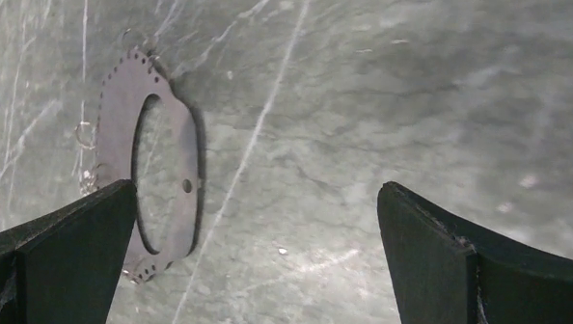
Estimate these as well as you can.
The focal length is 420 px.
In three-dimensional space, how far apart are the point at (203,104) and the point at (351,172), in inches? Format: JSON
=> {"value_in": 4.3}
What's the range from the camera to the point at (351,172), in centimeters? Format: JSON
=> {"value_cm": 21.2}
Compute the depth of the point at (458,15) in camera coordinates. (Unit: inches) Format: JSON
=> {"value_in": 7.0}
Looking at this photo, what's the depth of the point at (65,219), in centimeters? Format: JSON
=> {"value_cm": 10.2}
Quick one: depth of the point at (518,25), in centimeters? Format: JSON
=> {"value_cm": 16.5}
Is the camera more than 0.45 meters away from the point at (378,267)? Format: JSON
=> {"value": false}
